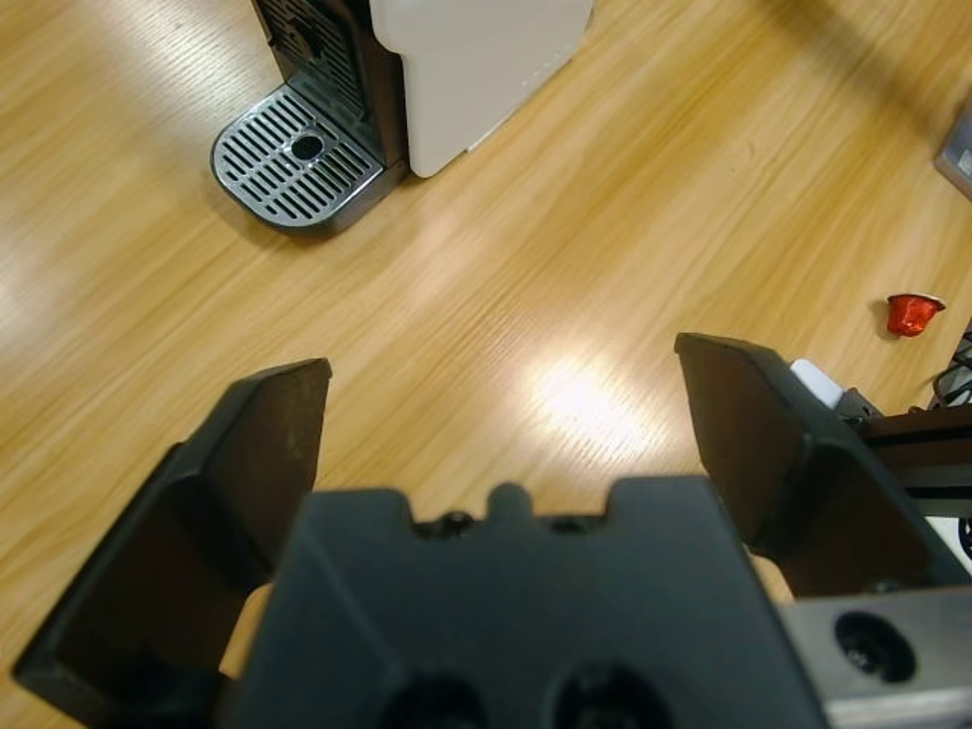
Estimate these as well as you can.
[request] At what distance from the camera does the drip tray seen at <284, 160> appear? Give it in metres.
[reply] 0.269 metres
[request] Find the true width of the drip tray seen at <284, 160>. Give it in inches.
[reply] 3.5 inches
